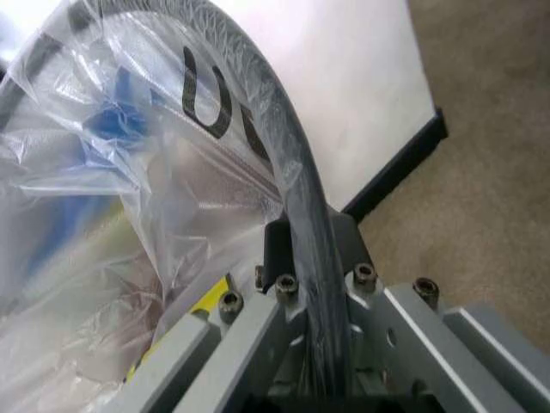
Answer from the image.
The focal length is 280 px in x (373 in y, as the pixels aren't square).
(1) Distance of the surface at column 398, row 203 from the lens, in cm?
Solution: Approximately 56.9 centimetres
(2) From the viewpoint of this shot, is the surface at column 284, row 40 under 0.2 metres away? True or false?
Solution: False
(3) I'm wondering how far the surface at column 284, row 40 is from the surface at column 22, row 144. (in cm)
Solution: Approximately 34.8 centimetres
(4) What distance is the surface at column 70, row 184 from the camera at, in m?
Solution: Approximately 0.175 metres
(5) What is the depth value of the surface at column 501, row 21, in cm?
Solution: Approximately 63.1 centimetres
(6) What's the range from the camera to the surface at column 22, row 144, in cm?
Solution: Approximately 15.8 centimetres
